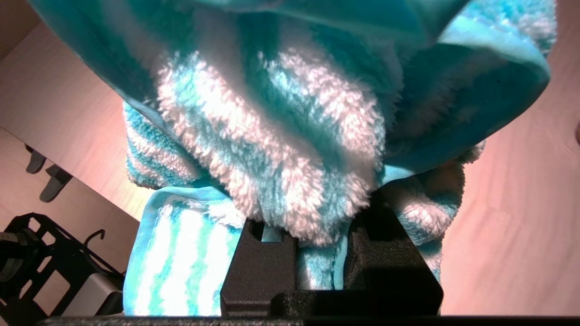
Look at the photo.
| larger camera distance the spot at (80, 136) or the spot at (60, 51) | The spot at (60, 51) |
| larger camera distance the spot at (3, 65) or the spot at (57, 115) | The spot at (3, 65) |
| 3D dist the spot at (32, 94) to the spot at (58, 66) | 56mm |
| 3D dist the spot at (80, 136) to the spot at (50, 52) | 201mm |
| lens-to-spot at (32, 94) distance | 435mm |
